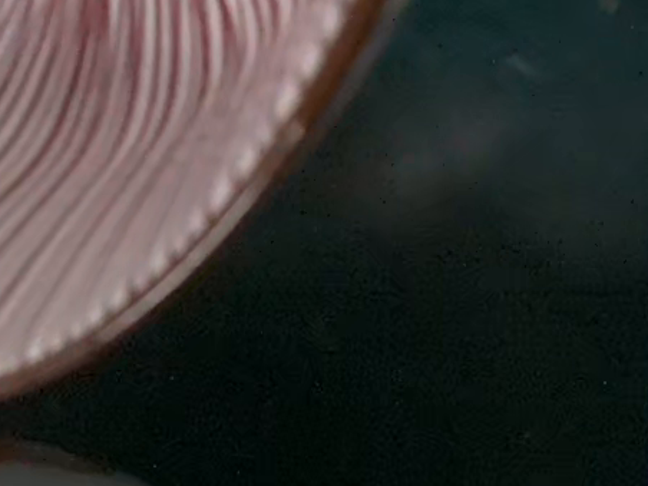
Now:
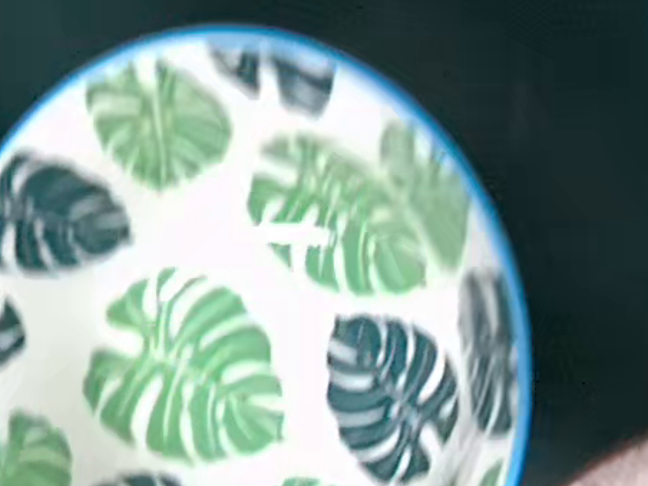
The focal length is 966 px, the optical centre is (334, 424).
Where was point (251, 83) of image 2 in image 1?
out of view
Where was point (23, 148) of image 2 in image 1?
out of view
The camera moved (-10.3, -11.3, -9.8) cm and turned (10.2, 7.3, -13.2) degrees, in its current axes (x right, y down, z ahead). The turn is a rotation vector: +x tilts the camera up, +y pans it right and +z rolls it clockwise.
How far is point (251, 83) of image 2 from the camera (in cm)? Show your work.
Match in image 1: out of view, so can't triangulate
Estimated depth ≈ 18.5 cm
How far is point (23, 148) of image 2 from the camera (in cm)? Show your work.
Match in image 1: out of view, so can't triangulate
Estimated depth ≈ 19.7 cm
